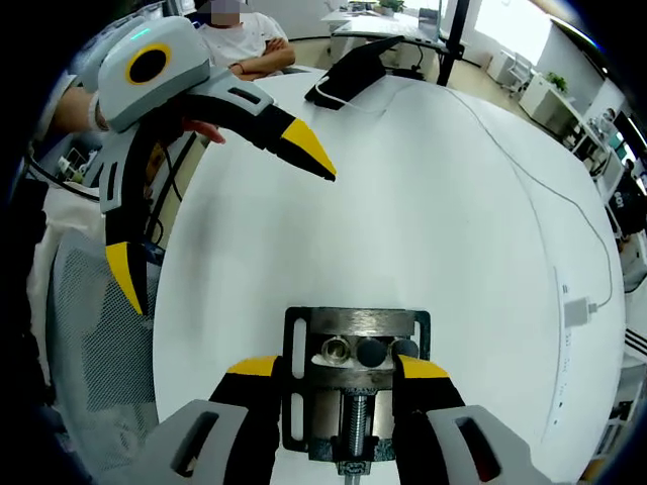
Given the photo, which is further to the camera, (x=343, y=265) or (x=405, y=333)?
(x=343, y=265)

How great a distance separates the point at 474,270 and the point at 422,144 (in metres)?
0.192

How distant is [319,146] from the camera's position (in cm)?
12.9

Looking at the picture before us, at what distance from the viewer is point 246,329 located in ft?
0.622

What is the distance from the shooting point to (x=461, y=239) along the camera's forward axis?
21.6 centimetres

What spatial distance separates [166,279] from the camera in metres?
0.208

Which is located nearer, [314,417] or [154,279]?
[314,417]

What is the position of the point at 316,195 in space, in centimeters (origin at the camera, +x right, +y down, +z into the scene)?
(-1.9, -7.0, 23.6)

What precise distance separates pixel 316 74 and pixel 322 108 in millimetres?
174

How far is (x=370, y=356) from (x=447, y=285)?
126 millimetres

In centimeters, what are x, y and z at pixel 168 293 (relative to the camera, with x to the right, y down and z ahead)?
(-20.2, 4.4, 20.2)

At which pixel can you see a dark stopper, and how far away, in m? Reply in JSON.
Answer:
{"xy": [372, 351], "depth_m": 0.125}

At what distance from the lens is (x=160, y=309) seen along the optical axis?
0.195 metres

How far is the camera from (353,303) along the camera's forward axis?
0.647 ft

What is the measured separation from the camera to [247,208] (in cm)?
23.4

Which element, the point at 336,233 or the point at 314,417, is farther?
the point at 336,233

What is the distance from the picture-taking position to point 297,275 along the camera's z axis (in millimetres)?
207

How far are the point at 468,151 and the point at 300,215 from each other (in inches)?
11.23
